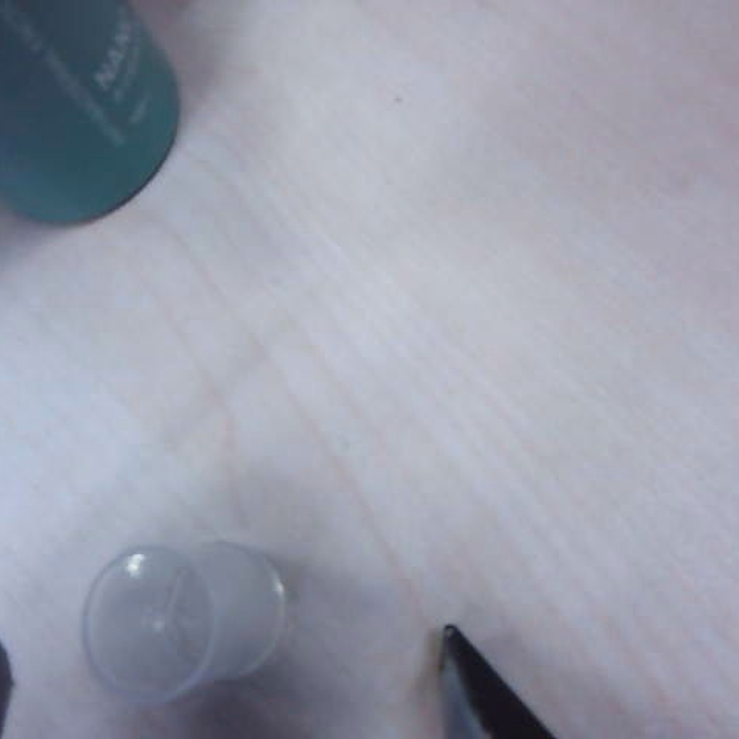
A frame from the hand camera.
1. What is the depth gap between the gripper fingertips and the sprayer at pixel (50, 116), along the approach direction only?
5.8 cm
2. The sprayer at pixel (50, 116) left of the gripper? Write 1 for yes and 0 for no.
1
